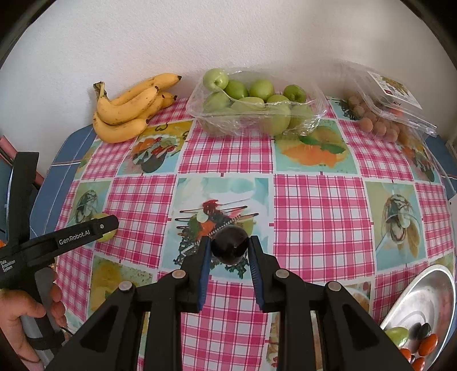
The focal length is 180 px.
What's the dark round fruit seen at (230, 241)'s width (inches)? 1in
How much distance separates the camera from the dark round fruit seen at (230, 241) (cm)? 11cm
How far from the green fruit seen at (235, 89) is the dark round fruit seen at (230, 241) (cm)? 25cm
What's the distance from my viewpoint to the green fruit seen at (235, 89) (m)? 0.25m
